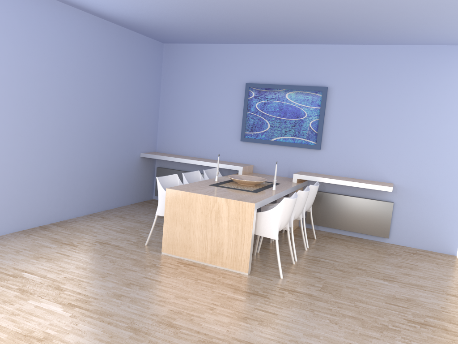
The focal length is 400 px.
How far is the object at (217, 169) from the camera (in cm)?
501.0
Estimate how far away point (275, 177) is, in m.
4.69
